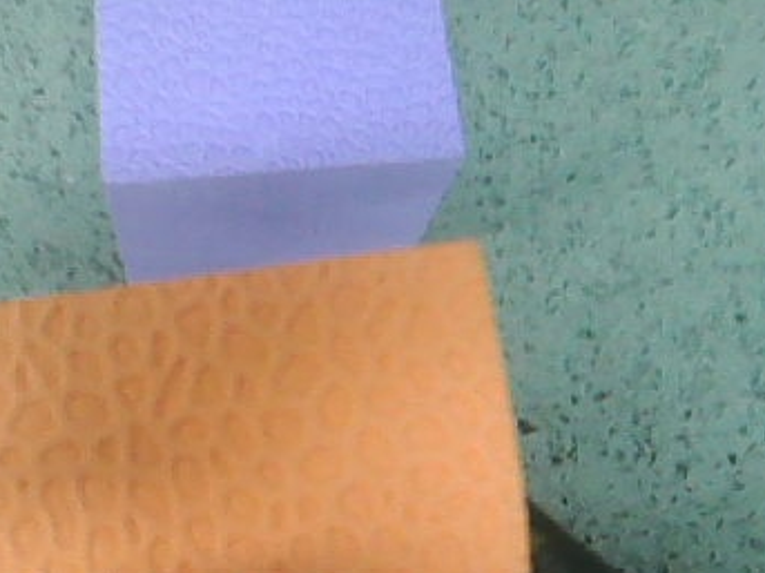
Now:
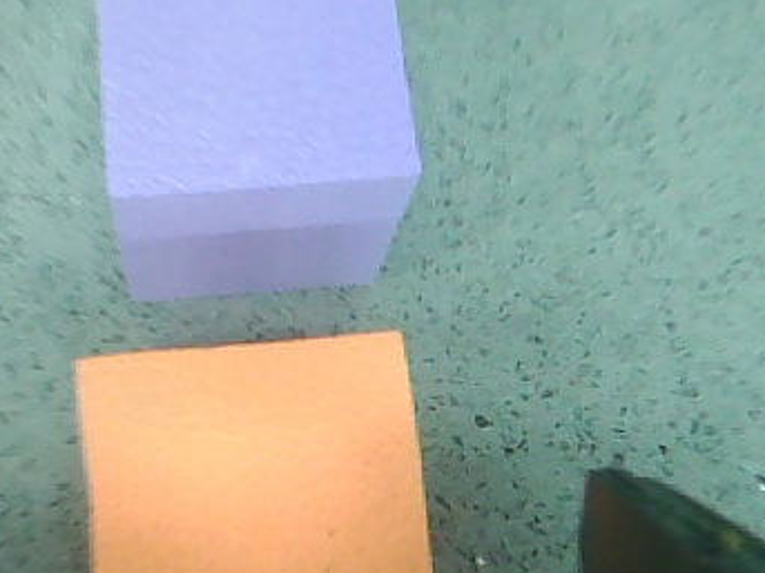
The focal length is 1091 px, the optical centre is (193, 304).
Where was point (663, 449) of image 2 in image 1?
[733, 459]
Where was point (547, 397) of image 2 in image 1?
[600, 400]
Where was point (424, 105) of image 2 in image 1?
[460, 72]
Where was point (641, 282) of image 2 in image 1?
[707, 269]
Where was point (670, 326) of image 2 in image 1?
[740, 319]
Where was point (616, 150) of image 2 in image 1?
[677, 121]
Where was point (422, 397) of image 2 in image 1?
hidden
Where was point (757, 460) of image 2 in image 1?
out of view
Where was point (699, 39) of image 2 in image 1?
out of view
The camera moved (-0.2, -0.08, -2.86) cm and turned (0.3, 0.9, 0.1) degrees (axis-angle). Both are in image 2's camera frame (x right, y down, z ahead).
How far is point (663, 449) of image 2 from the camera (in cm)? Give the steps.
Same point in image 1: (733, 459)
Lens distortion: small
Without the rotation = (733, 459) rotated by (-0.3, -0.9, -0.1) degrees = (712, 463)
Parallax in x = 712 - 663 = 49 px
Pixels from centre = 712 - 193 = 519 px
Depth = (focal length × move right - pixels from centre × move ahead) / parallax = (1091 × (-0.2) - 519 × (-2.86)) / 49 = (-218.2 - (-1484.34)) / 49 = 1266.14 / 49 = 25.8 cm
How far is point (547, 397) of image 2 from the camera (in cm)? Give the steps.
Same point in image 1: (600, 400)
Lens distortion: small
Without the rotation = (600, 400) rotated by (-0.3, -0.9, -0.1) degrees = (581, 405)
Parallax in x = 581 - 547 = 34 px
Pixels from centre = 581 - 193 = 388 px
Depth = (focal length × move right - pixels from centre × move ahead) / parallax = (1091 × (-0.2) - 388 × (-2.86)) / 34 = (-218.2 - (-1109.68)) / 34 = 891.48 / 34 = 26.2 cm
